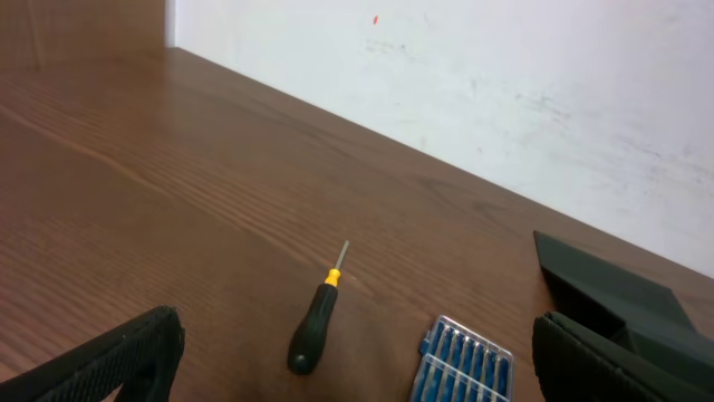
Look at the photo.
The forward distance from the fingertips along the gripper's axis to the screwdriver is 10.9 cm.
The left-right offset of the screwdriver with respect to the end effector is 3.6 cm left.
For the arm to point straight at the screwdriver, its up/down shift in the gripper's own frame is 12.8 cm down.
